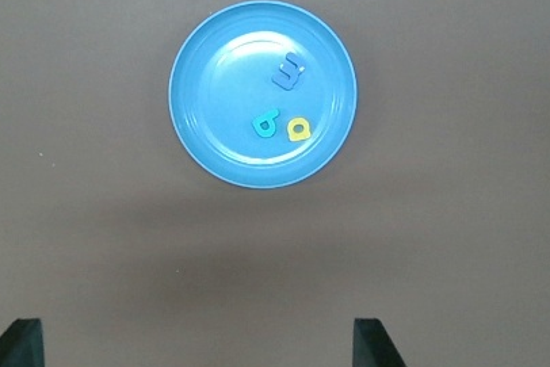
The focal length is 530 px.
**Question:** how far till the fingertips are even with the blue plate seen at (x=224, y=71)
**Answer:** 410 millimeters

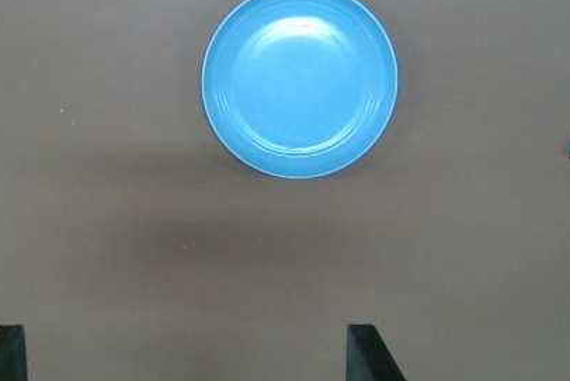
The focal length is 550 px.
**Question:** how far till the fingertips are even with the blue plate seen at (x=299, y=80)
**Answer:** 410 millimeters

